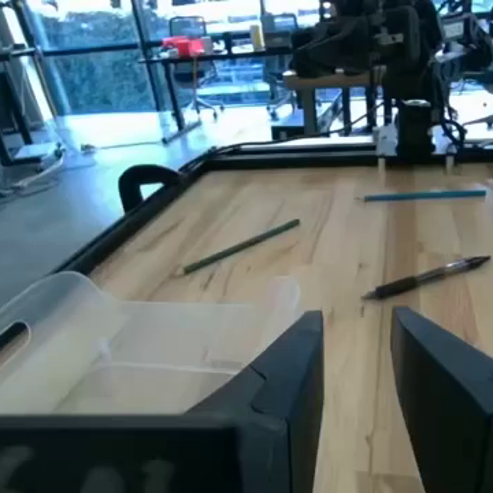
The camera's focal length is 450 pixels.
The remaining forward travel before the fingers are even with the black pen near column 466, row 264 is 31 cm.
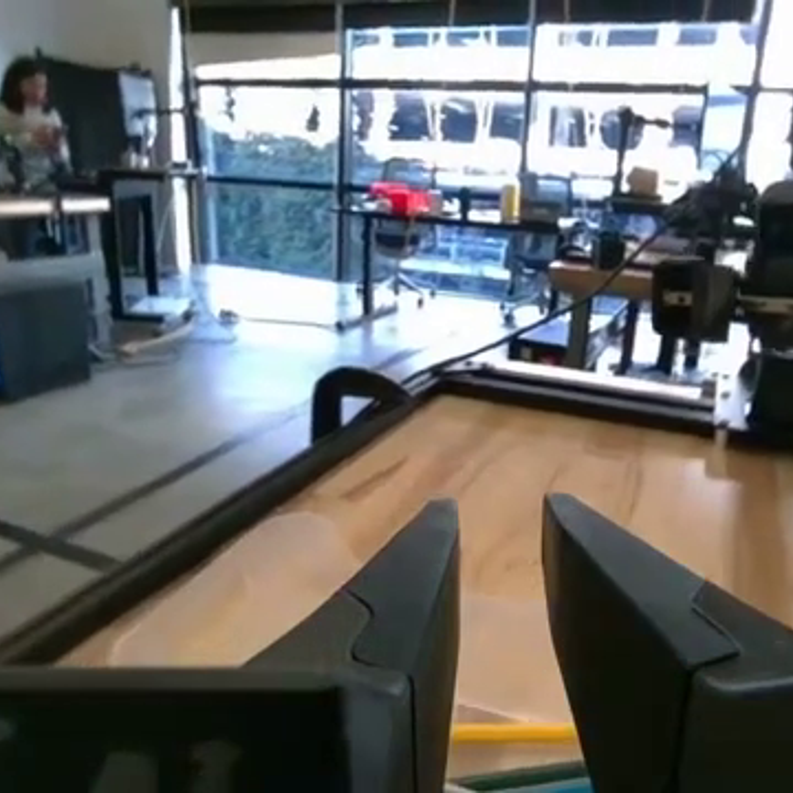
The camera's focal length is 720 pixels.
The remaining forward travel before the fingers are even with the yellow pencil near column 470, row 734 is 16 cm.
